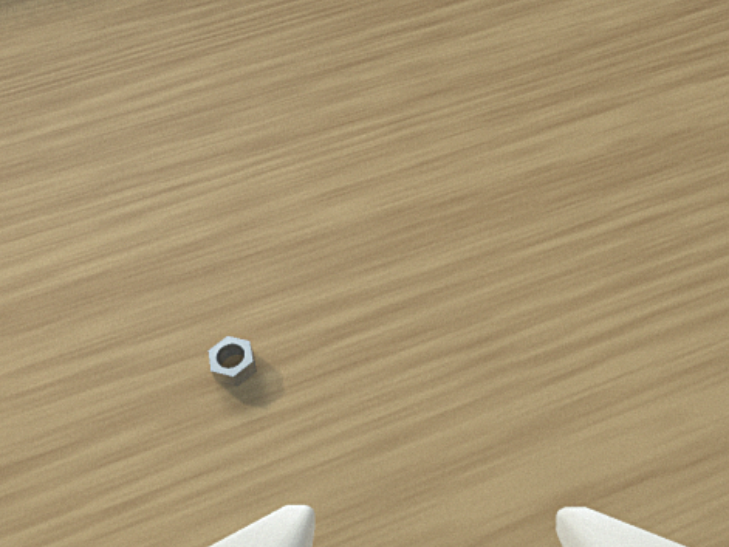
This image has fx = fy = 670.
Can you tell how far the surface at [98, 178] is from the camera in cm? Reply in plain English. The distance between the lens and the surface at [98, 178] is 26.4cm.
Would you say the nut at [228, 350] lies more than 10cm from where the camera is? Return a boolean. true
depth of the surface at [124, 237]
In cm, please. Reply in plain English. The depth of the surface at [124, 237] is 24.4cm.
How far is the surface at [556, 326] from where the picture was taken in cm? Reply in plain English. In camera coordinates, the surface at [556, 326] has a depth of 21.1cm.
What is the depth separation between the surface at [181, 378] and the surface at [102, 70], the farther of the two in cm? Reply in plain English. The depth of the surface at [102, 70] minus the depth of the surface at [181, 378] comes out to 10.2cm.
